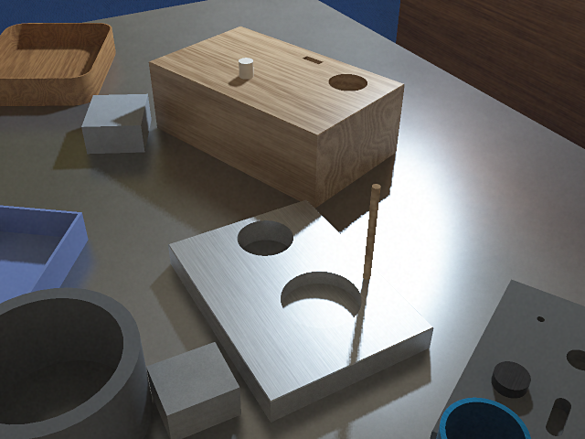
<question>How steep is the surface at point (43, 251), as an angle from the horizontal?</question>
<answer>around 0 degrees</answer>
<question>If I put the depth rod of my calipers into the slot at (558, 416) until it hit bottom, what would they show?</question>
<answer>around 8 mm</answer>
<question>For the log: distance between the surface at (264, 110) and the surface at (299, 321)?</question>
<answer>around 167 mm</answer>
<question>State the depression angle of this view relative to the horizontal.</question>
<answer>around 37 degrees</answer>
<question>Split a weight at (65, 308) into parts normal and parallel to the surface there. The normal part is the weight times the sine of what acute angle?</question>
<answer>around 0 degrees</answer>
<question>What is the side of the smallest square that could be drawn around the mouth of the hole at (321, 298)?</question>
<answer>around 47 mm</answer>
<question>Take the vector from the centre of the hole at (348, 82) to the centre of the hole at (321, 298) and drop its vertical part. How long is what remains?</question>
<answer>around 195 mm</answer>
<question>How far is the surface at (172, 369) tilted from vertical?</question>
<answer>around 90 degrees</answer>
